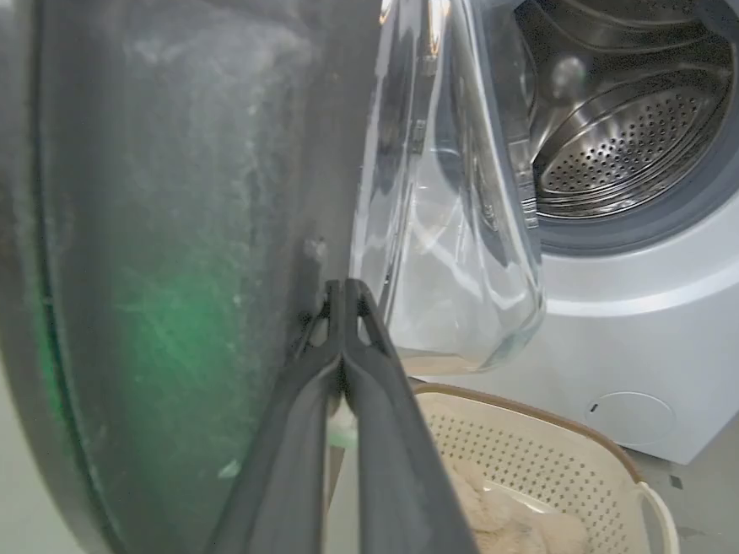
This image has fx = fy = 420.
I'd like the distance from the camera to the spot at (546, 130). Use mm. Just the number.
484

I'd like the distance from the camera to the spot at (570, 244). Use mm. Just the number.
519

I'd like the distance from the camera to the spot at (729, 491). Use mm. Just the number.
623

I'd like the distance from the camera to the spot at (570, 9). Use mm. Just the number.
406

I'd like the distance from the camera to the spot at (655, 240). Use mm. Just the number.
482

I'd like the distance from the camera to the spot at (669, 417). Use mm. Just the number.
583

